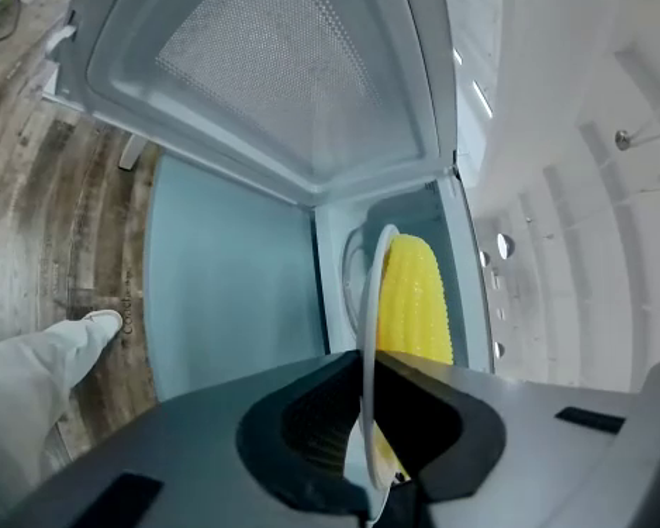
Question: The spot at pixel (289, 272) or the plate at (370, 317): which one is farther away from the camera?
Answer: The spot at pixel (289, 272).

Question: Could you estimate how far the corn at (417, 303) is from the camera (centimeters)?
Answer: 10.6 centimeters.

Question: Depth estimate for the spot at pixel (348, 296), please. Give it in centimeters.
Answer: 33.7 centimeters.

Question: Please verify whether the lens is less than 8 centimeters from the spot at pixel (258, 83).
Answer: No.

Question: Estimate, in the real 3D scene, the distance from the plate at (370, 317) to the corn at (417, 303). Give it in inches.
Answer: 1.1 inches.

